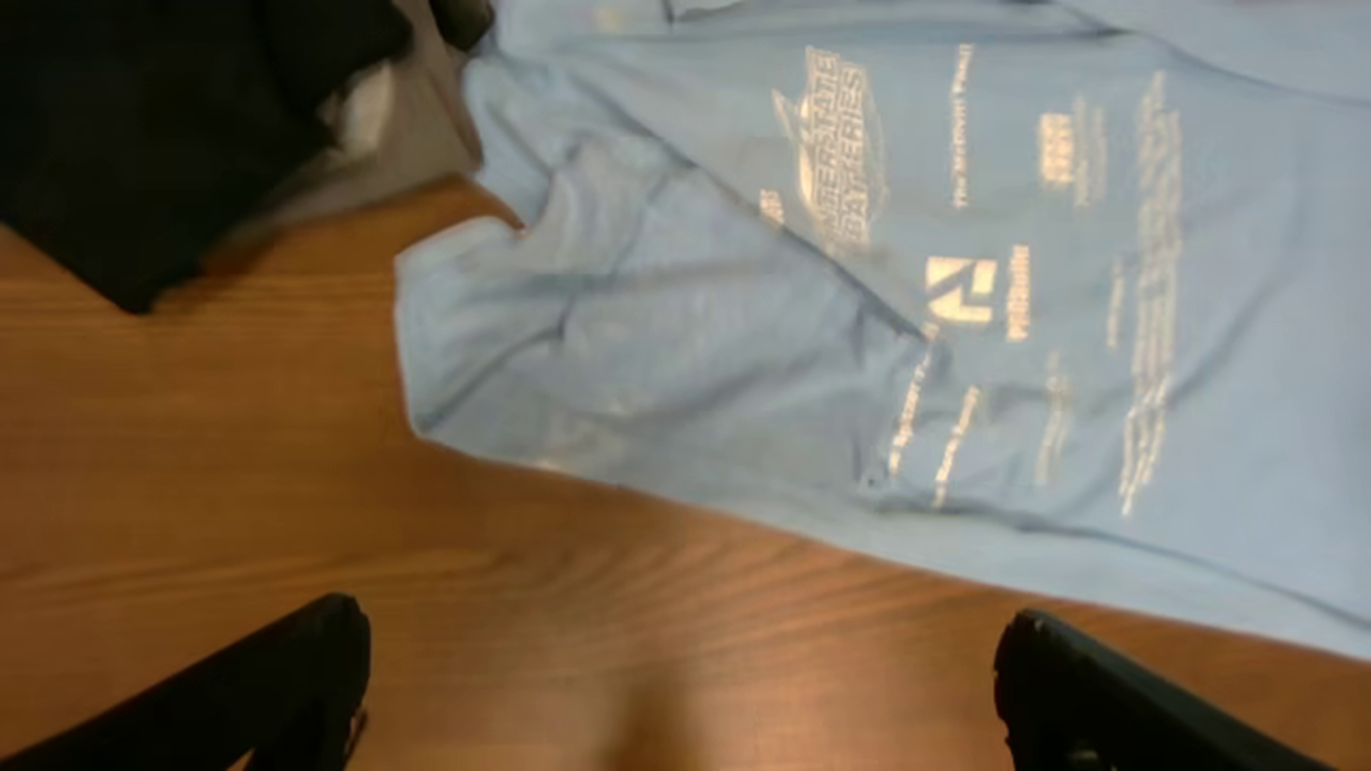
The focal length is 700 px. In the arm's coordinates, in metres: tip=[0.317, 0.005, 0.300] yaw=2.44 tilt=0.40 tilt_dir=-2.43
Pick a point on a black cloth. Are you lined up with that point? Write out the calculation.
Black cloth: pixel (163, 93)
Going straight down, the gripper lands at: (649, 411)
Offset right in the image: about -0.207 m
Offset up in the image: about 0.142 m
Image right, in the arm's axes = (cos(yaw), sin(yaw)) = (cos(2.44), sin(2.44)) = (-0.764, 0.645)
Image up, in the arm's axes = (-sin(yaw), cos(yaw)) = (-0.645, -0.764)
Move = offset right * image right + offset up * image up = -0.207 * (-0.764, 0.645) + 0.142 * (-0.645, -0.764) = (0.067, -0.242) m
Target = tip + move = (0.317, 0.005) + (0.067, -0.242) = (0.384, -0.237) m
Length of the move = sqrt(0.067^2 + (-0.242)^2) = 0.251 m
Lined up (within 0.02 m)? 0.251 >= 0.02, so no
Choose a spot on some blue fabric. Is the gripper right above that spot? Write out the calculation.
Blue fabric: pixel (915, 303)
Going straight down, the gripper lands at: (649, 411)
Offset right in the image: about 0.157 m
Offset up in the image: about 0.067 m
Image right, in the arm's axes = (cos(yaw), sin(yaw)) = (cos(2.44), sin(2.44)) = (-0.764, 0.645)
Image up, in the arm's axes = (-sin(yaw), cos(yaw)) = (-0.645, -0.764)
Move = offset right * image right + offset up * image up = 0.157 * (-0.764, 0.645) + 0.067 * (-0.645, -0.764) = (-0.163, 0.050) m
Target = tip + move = (0.317, 0.005) + (-0.163, 0.050) = (0.154, 0.055) m
Length of the move = sqrt((-0.163)^2 + 0.050^2) = 0.170 m
Lined up (within 0.02 m)? 0.170 >= 0.02, so no
